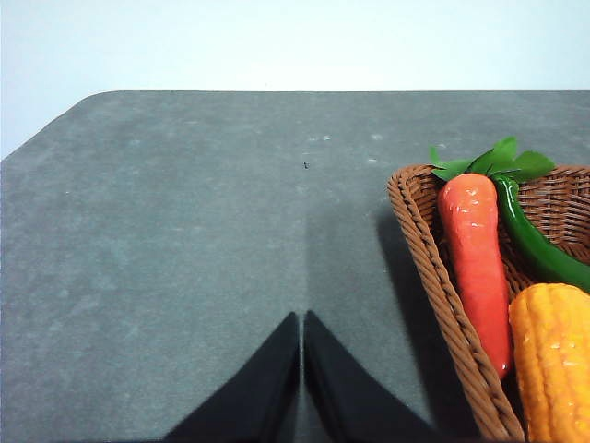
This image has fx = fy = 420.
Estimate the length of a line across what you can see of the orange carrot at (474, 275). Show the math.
True size ≈ 2.8 cm
Edge pixels: (457, 278), (503, 272)
Apparent size = √((503 - 457)² + (278 - 272)²) = 46 px
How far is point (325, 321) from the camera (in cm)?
28.3
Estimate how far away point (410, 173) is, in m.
0.32
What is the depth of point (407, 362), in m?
0.26
